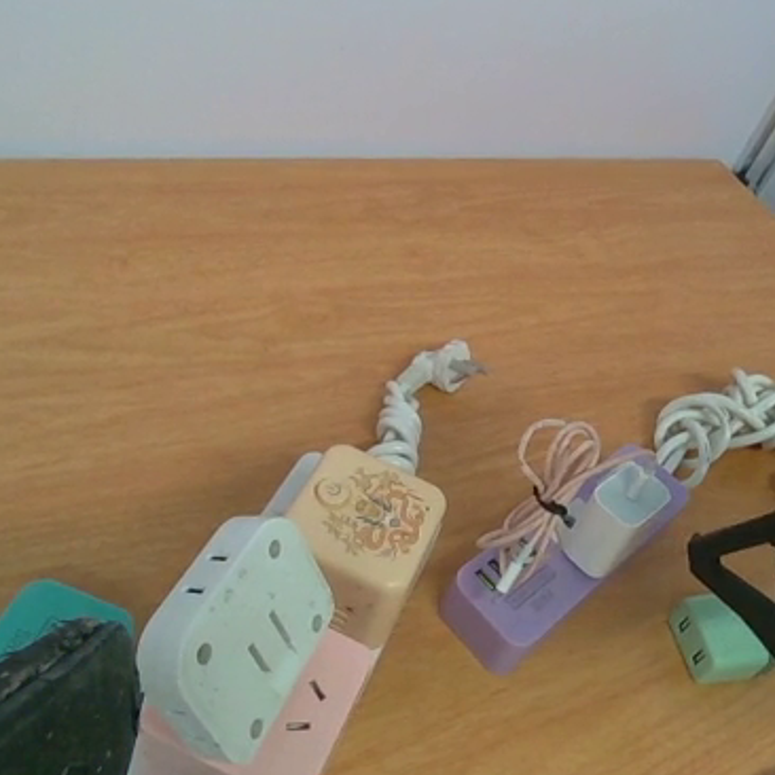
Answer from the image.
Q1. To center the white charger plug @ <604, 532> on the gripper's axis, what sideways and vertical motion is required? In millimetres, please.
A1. 64 right and 165 down

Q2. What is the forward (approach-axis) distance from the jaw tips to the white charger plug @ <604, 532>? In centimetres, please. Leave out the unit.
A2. 25.0

